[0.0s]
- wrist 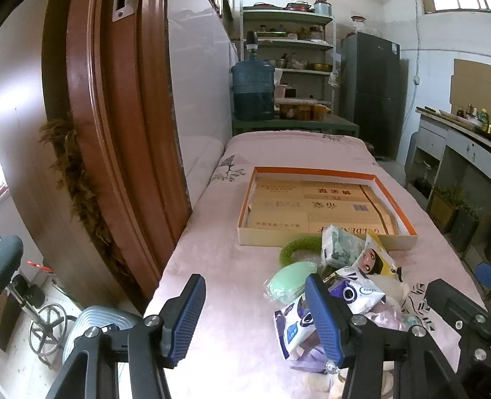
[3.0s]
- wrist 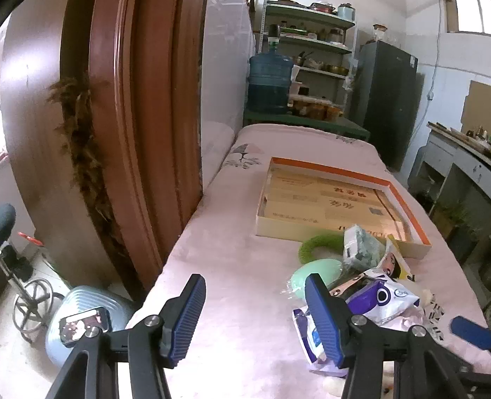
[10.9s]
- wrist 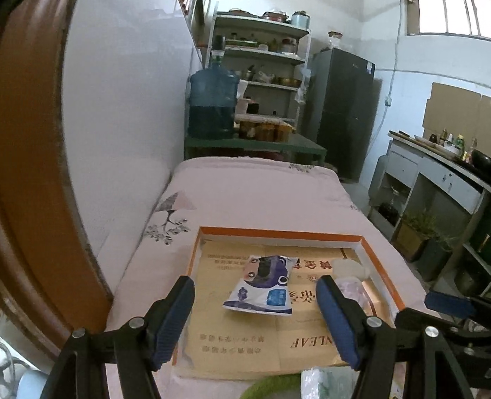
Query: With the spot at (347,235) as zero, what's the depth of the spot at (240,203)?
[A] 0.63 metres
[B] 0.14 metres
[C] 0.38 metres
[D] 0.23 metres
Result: [B] 0.14 metres
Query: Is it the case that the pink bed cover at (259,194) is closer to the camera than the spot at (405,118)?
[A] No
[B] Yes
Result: [B] Yes
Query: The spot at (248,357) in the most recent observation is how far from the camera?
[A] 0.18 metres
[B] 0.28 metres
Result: [A] 0.18 metres
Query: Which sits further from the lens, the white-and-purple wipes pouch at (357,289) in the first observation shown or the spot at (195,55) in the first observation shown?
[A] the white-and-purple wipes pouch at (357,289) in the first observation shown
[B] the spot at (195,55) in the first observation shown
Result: [B] the spot at (195,55) in the first observation shown
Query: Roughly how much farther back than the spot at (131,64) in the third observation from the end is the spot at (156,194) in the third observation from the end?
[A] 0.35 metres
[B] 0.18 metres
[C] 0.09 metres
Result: [C] 0.09 metres
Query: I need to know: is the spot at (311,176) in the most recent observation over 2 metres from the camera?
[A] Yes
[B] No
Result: [B] No
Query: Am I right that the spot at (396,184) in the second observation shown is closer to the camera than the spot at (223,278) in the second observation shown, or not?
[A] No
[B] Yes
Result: [A] No
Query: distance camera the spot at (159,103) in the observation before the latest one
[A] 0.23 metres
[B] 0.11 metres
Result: [A] 0.23 metres
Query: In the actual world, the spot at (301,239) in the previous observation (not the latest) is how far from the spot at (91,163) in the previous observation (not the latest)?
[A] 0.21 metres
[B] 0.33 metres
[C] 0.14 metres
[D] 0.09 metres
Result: [B] 0.33 metres
